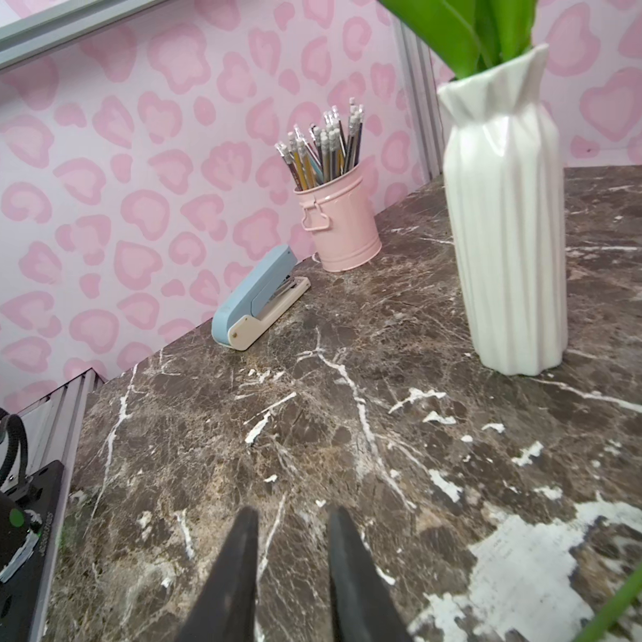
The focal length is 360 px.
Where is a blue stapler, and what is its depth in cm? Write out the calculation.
Position in the image: (266, 292)
Edges: (217, 341), (296, 262)
Span in the image = sqrt((296 - 217)**2 + (341 - 262)**2) = 112 px
Real span ~ 14.5 cm
Depth = focal length * real span / span in the image = 360 * 14.5 / 112 = 46.6 cm
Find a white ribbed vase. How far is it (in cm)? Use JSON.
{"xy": [502, 159], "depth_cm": 18.5}
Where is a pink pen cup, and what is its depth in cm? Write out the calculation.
Position in the image: (337, 219)
Edges: (325, 184), (360, 264)
Span in the image = sqrt((360 - 325)**2 + (264 - 184)**2) = 87 px
Real span ~ 11.1 cm
Depth = focal length * real span / span in the image = 360 * 11.1 / 87 = 45.9 cm
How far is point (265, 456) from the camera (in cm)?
29.2
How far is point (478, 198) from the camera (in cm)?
20.2
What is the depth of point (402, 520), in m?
0.21
